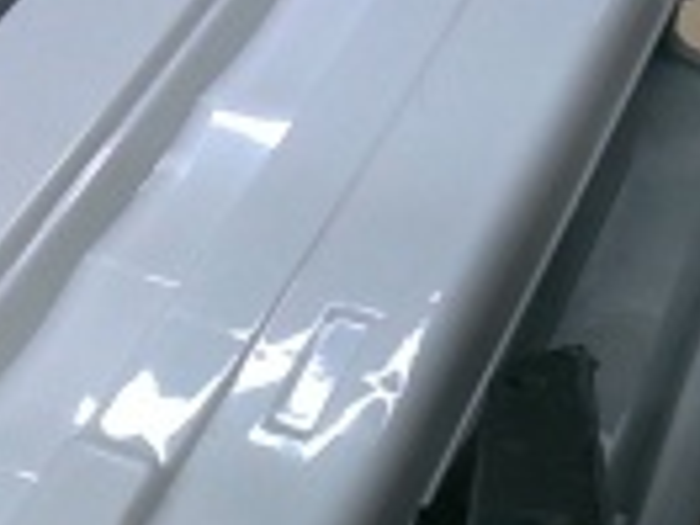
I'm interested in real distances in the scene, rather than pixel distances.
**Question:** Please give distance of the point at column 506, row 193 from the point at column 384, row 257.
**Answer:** 1.2 cm.

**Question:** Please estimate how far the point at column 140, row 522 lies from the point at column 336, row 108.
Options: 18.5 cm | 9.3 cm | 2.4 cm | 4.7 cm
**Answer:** 4.7 cm

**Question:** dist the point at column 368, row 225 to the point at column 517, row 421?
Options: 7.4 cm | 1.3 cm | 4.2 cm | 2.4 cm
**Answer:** 2.4 cm

